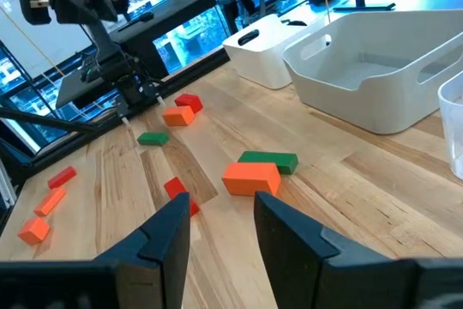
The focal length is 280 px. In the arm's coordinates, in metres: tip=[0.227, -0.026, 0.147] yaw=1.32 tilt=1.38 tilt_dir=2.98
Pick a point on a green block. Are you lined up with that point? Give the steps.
Green block: at (285, 160)
Going straight down, the gripper lands: below the picture
Error right in the picture ≈ 0.040 m
Error up in the picture ≈ 0.200 m
Picture right, in the arm's axes = (cos(yaw), sin(yaw)) = (cos(1.32), sin(1.32)) = (0.248, 0.969)
Picture up, in the arm's axes = (-sin(yaw), cos(yaw)) = (-0.969, 0.248)
Move = error right * picture right + error up * picture up = 0.040 * (0.248, 0.969) + 0.200 * (-0.969, 0.248) = (-0.184, 0.088) m
Target = tip + move = (0.227, -0.026) + (-0.184, 0.088) = (0.043, 0.062) m
Distance to move = sqrt((-0.184)^2 + 0.088^2) = 0.204 m
Lined up (within 0.02 m)? 0.204 >= 0.02, so no
